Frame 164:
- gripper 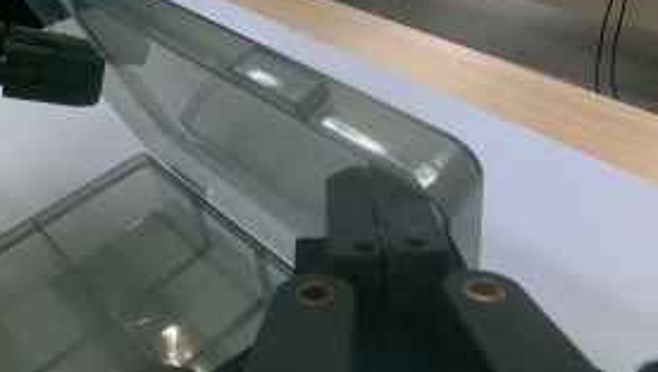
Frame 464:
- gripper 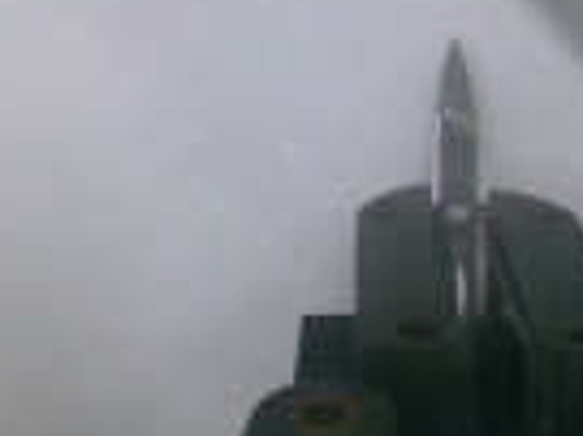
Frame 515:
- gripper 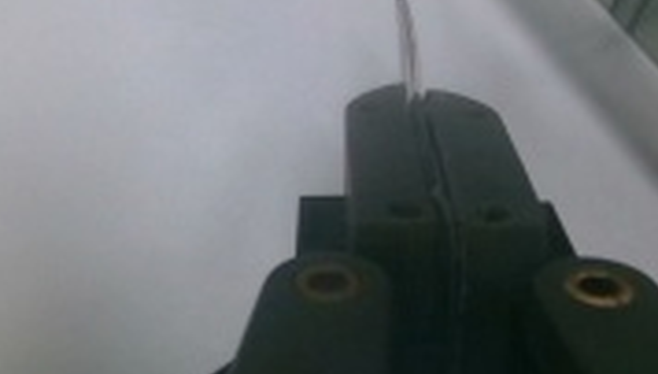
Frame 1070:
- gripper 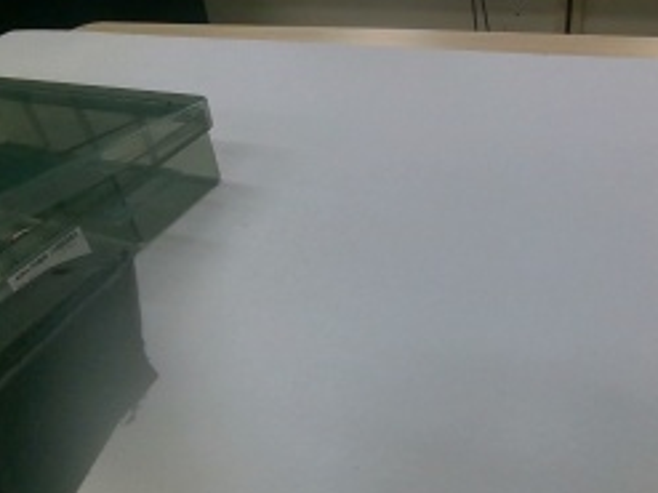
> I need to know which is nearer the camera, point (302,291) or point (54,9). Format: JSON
{"result": "point (302,291)"}
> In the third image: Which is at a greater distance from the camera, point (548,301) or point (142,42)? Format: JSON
{"result": "point (142,42)"}
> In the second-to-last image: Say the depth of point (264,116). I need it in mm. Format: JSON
{"result_mm": 139}
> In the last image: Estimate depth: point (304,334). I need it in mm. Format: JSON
{"result_mm": 214}
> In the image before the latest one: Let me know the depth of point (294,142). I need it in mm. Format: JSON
{"result_mm": 137}
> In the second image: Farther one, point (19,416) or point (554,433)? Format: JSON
{"result": "point (19,416)"}
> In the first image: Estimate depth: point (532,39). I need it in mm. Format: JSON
{"result_mm": 1720}
